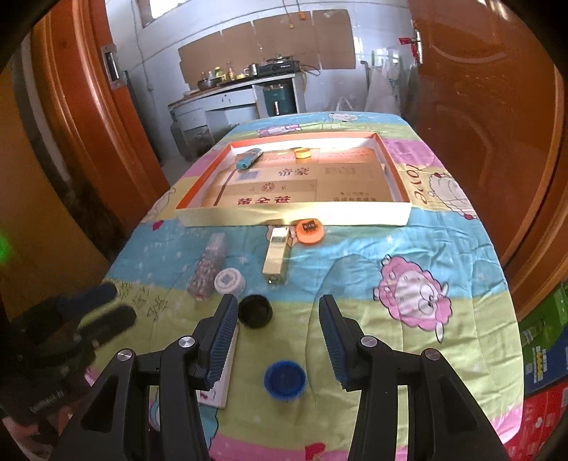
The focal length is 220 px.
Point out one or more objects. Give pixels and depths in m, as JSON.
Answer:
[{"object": "shallow tray", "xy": [295, 217], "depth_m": 0.249}]

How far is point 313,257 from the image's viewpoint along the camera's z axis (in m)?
0.219

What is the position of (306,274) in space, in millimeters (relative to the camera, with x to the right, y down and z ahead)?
(26, 30, 209)

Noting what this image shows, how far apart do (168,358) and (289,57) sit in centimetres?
193.6

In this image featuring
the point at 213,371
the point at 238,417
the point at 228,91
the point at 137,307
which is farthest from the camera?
the point at 228,91

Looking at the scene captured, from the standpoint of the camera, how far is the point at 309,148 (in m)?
0.401

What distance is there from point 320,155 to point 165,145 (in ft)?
9.371

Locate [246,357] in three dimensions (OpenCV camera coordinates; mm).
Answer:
(-28, 94, 162)

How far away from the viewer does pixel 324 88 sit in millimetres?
1648

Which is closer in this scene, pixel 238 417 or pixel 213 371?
pixel 213 371

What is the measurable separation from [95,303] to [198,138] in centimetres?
217.5

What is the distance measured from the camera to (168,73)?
5.670 feet

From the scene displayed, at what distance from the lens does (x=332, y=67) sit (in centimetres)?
150.7

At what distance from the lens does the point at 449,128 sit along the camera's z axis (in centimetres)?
54.6

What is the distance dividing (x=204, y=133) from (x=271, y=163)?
1877mm

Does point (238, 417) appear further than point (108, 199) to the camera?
No

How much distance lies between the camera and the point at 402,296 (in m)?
0.171

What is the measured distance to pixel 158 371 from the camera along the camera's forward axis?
0.061 meters
